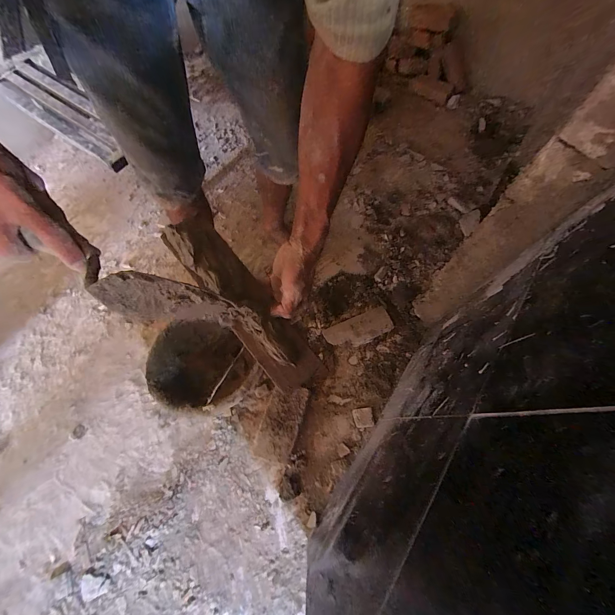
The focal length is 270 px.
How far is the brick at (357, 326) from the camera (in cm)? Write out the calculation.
Endpoints: (328, 343), (389, 315)
Real size: about 19.3 cm
Size in the image = sqrt((389 - 328)^2 + (343 - 315)^2) = 67 px
Distance from the camera = focal length * real size / size in the image = 270 * 19.3 / 67 = 77.8 cm
